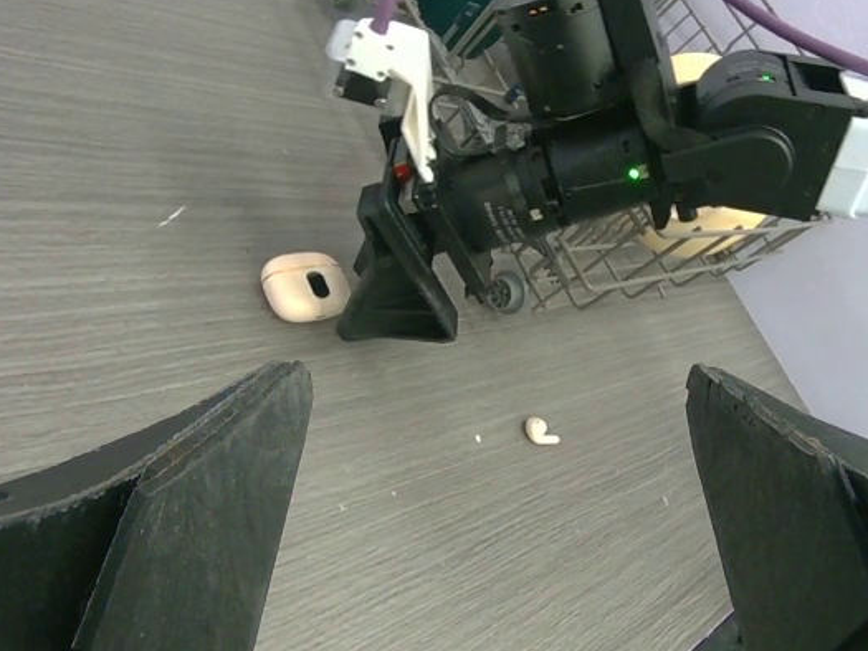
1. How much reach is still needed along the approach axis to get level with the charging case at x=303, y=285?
Close to 17.6 centimetres.
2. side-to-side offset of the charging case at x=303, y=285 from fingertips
That's 12.1 centimetres to the left.
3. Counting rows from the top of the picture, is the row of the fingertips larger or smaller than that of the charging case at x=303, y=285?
The row number is larger for the fingertips.
